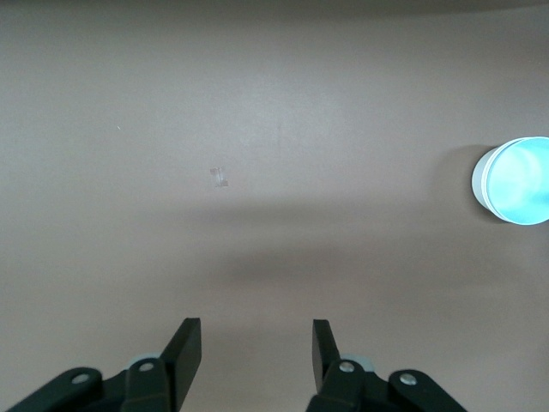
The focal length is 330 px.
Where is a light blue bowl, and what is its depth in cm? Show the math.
Position in the image: (515, 184)
Edge pixels: (515, 142), (515, 223)
Span in pixels = 223 - 142 = 81 px
True span ~ 11.7 cm
Depth = focal length * true span / span in pixels = 330 * 11.7 / 81 = 47.7 cm
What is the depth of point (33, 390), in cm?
53.8
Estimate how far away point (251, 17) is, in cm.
46.3
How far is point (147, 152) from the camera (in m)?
0.487
